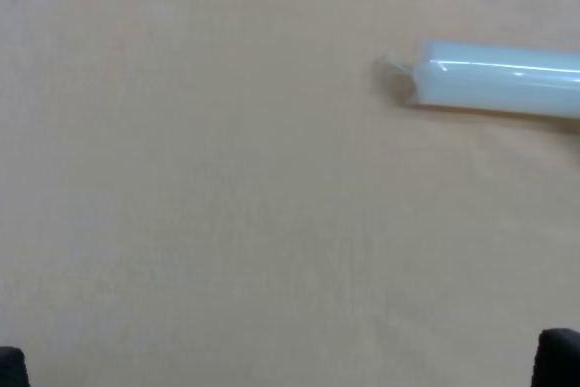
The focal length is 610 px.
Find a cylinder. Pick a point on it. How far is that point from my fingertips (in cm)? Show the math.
Where the fingertips would meet: at (281, 383), depth ≈ 12.0 cm
Cylinder: at (500, 79), depth ≈ 45.1 cm
Ahead = object depth − fingertip depth = 45.1 − 12.0 = 33.1 cm
Right of the fingertips ≈ 17.0 cm
Down from the fingertips ≈ -14.7 cm
Distance = √(ahead² + right² + down²) = √(33.1² + 17.0² + (-14.7)²) = 40.0 cm
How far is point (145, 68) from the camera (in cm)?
48.8
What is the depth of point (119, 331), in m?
0.369
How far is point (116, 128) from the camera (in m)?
0.453
